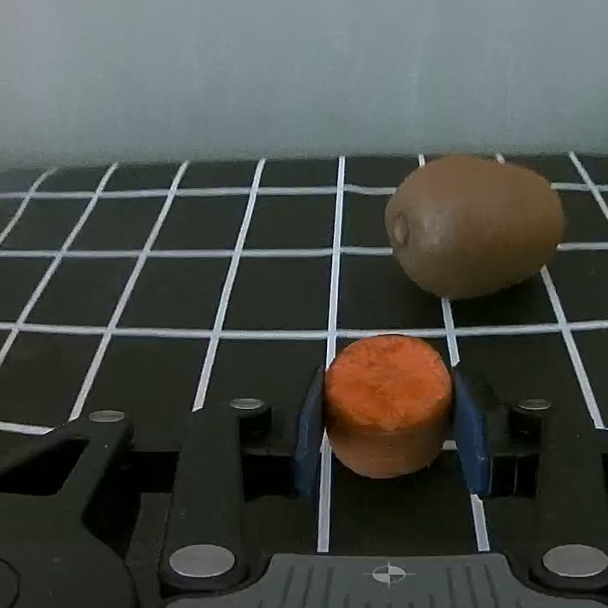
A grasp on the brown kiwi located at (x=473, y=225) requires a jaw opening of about 2.3 inches.
